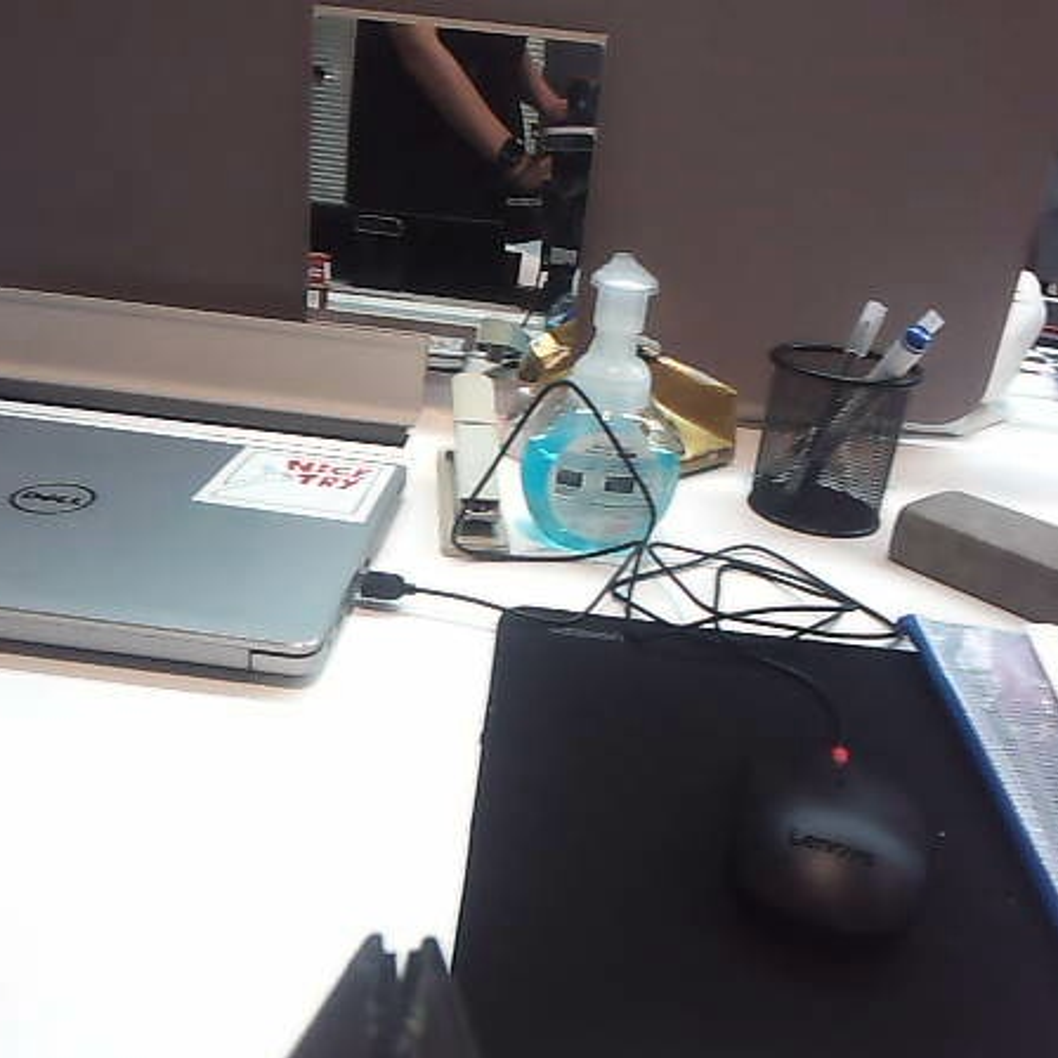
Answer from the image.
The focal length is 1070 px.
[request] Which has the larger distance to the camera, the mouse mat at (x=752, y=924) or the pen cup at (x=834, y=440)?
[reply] I think the pen cup.
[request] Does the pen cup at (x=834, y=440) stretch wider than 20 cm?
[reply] No
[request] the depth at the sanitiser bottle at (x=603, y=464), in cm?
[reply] Its depth is about 58 cm.
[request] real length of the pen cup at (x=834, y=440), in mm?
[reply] 116 mm.
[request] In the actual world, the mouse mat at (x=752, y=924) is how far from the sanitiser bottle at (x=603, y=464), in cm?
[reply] The distance is about 29 cm.
